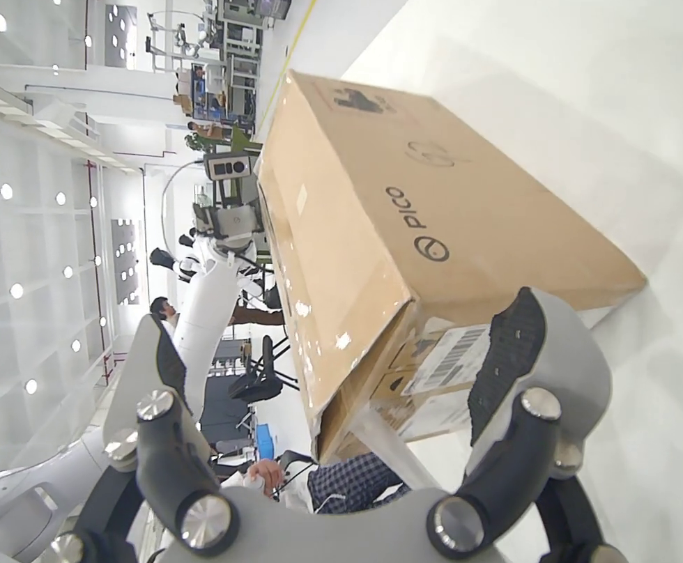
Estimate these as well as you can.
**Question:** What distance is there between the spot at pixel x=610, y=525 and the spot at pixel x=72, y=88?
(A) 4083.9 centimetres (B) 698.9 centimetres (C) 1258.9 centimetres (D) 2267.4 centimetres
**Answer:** B

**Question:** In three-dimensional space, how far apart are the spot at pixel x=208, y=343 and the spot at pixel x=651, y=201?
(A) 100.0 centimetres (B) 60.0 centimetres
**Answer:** B

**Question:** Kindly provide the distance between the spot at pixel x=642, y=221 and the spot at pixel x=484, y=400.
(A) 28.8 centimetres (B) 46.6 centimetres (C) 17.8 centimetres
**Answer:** C

